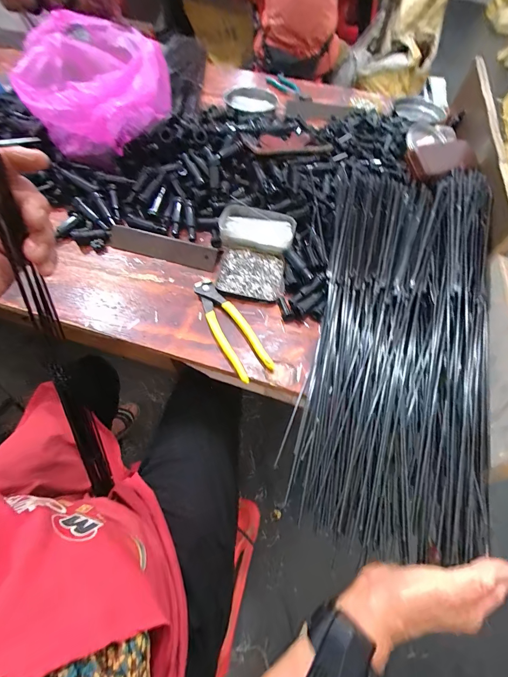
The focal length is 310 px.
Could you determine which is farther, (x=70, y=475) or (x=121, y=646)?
(x=70, y=475)

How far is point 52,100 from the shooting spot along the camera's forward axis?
464mm

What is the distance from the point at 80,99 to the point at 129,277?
0.922 ft

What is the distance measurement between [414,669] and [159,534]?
838 mm

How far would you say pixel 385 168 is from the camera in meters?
0.545

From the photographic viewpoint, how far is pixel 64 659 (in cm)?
18.2

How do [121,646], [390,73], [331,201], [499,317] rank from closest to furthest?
[121,646]
[499,317]
[331,201]
[390,73]

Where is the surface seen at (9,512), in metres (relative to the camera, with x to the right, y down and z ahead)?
(-0.200, 0.141, 0.267)

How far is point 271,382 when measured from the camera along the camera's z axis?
405 millimetres

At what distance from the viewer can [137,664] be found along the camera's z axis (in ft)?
0.758

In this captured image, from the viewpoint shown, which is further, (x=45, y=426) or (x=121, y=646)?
(x=45, y=426)

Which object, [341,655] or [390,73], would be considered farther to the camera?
[390,73]

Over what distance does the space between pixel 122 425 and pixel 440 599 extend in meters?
0.955

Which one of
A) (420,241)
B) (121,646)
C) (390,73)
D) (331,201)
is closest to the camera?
(121,646)

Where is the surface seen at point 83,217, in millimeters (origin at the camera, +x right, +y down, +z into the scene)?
(-281, -203, 510)

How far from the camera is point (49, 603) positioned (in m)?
0.210

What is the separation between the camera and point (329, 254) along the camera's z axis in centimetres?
46.8

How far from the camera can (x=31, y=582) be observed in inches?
8.52

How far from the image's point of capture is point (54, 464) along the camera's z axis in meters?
0.485

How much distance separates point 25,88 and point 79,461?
0.583 m

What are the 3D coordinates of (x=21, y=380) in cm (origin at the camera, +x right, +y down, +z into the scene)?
(-77.6, 13.5, 106.1)

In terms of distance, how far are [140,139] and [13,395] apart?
3.179 ft

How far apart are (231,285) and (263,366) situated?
13.8 cm
